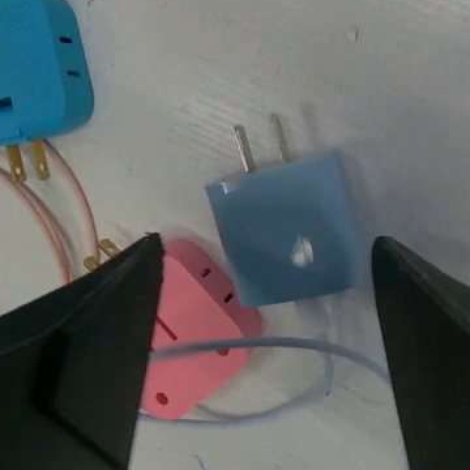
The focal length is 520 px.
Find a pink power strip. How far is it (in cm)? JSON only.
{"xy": [199, 310], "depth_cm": 18.9}
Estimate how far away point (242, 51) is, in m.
0.175
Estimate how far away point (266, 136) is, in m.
0.179
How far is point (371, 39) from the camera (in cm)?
16.0
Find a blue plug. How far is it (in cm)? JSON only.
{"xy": [285, 221], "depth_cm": 15.8}
